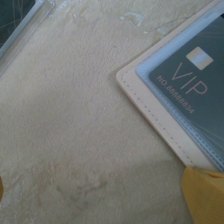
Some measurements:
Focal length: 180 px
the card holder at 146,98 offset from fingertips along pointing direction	3 centimetres
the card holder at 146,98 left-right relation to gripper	Right
